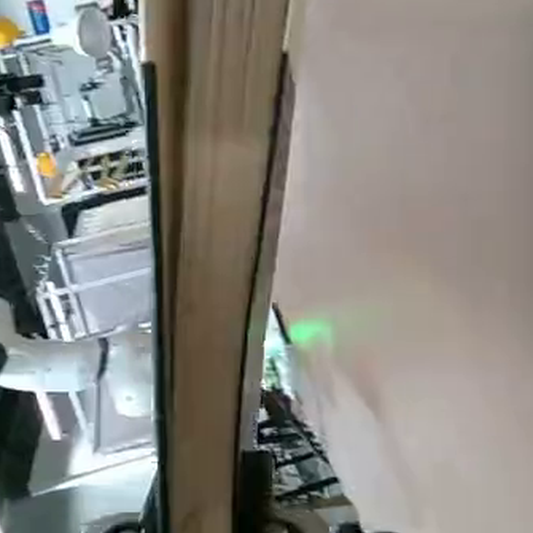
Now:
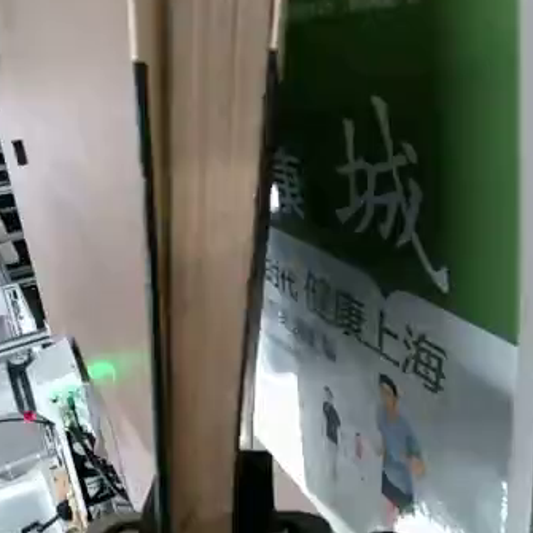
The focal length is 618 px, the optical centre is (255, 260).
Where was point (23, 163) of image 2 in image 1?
hidden
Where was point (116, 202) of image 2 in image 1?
[358, 151]
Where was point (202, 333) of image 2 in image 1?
moved
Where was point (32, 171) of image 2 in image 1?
hidden
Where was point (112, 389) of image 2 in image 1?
[323, 350]
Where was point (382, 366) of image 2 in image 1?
out of view
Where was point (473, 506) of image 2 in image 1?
out of view
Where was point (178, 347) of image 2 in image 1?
moved
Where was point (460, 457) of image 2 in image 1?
out of view
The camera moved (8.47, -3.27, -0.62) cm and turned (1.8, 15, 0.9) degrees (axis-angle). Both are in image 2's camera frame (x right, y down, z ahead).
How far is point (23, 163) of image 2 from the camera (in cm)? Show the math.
Match in image 1: hidden, so can't triangulate
Depth by eye: about 136.5 cm
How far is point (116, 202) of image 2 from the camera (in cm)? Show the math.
Match in image 1: (358, 151)
Lens distortion: small
Without the rotation = (358, 151) rotated by (-1.8, -15, -0.9) degrees = (193, 172)
Shift in x = 193 - 116 = 77 px
Pixels from centre = 193 - 255 = -62 px
Depth = (focal length * move right - pixels from centre * move ahead) / shift = (618 * 8.47 - (-62) * (-0.62)) / 77 = (5234.46 - 38.44) / 77 = 5196.02 / 77 = 67.5 cm
